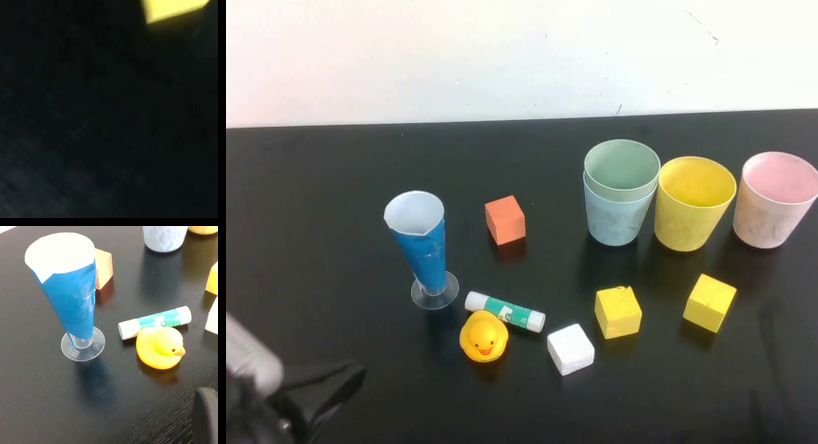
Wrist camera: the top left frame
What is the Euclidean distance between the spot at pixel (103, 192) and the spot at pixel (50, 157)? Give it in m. 0.037
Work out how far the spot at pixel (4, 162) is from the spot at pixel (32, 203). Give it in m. 0.029
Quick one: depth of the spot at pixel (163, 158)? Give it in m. 0.285
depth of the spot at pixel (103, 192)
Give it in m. 0.289
